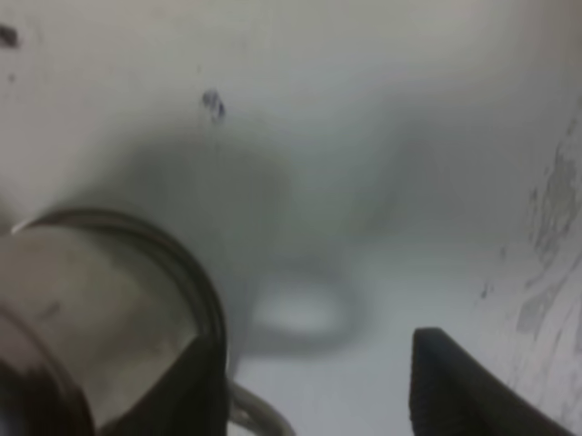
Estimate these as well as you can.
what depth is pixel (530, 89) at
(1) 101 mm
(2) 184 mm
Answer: 2
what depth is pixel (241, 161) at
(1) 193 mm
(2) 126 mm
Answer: 1
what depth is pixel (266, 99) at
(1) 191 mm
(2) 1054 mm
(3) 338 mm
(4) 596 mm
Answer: 1
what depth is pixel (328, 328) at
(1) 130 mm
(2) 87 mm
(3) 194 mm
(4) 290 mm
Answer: 3
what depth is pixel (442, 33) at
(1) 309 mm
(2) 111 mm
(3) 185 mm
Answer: 3
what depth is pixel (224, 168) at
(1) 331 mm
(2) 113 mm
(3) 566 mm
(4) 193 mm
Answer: 4
